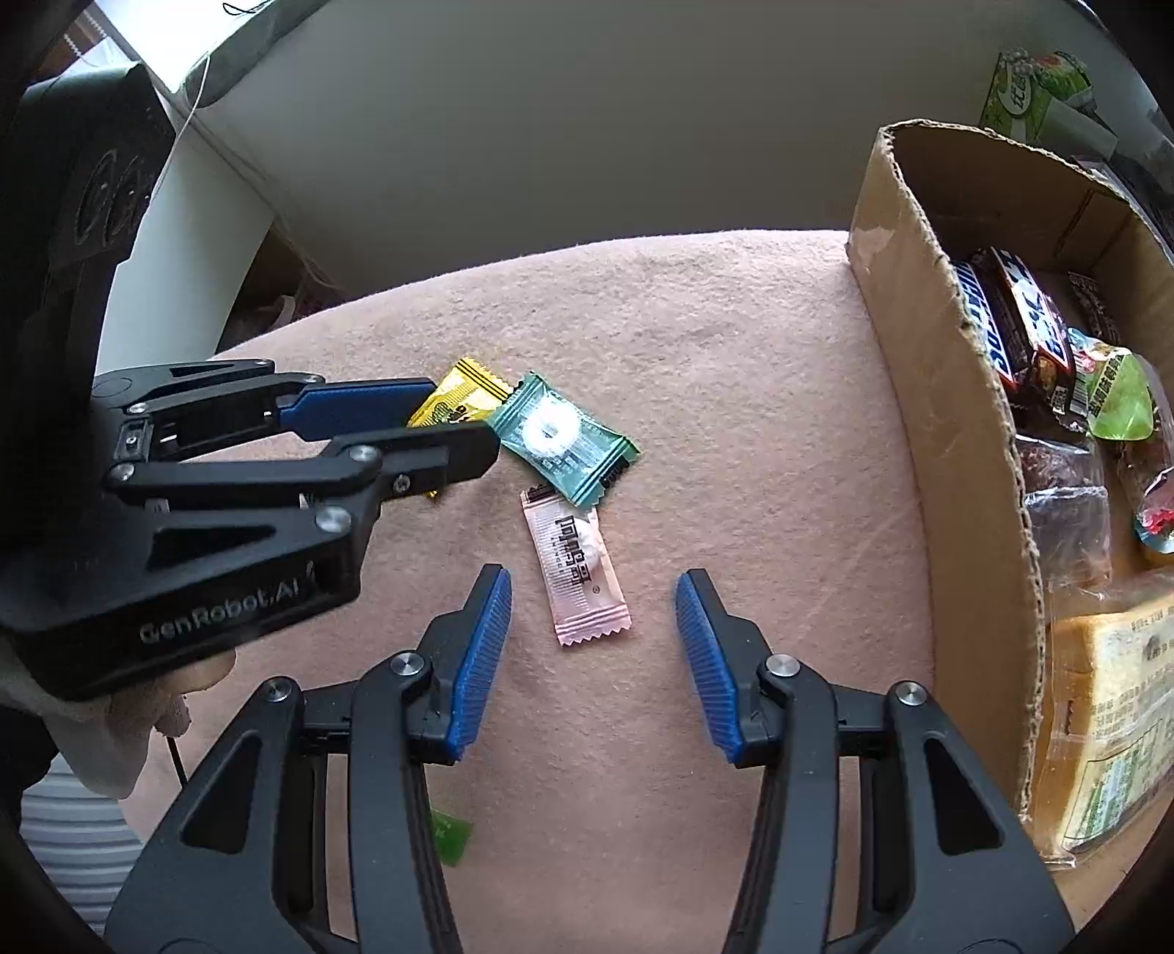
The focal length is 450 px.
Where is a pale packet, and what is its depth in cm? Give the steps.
Location: (588, 607)
Endpoints: (553, 488), (596, 636)
Span in the image = √((596 − 553)² + (636 − 488)²) = 154 px
True span ≈ 4.7 cm
Distance from the camera = focal length × true span / span in the image = 450 × 4.7 / 154 = 13.7 cm
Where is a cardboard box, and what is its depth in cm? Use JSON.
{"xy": [923, 220], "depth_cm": 7.2}
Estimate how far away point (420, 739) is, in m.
0.062
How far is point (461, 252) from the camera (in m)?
0.693
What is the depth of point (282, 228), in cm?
56.2
